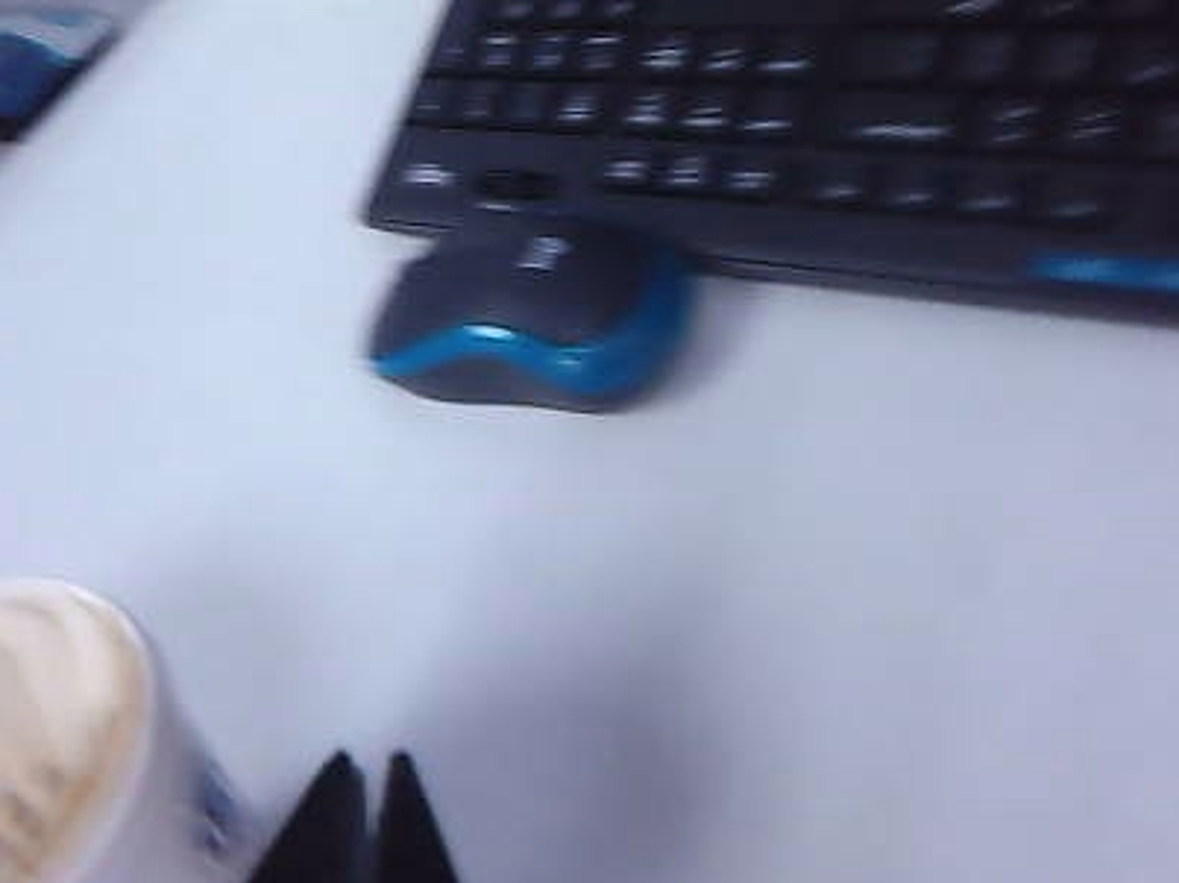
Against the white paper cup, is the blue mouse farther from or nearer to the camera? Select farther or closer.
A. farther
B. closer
A
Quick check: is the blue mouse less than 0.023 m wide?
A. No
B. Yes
A
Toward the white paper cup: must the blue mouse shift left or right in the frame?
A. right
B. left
B
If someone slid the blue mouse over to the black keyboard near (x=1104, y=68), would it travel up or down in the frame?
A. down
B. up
B
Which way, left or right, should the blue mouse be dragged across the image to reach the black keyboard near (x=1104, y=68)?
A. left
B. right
B
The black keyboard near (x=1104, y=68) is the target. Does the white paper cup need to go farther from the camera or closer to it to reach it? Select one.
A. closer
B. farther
B
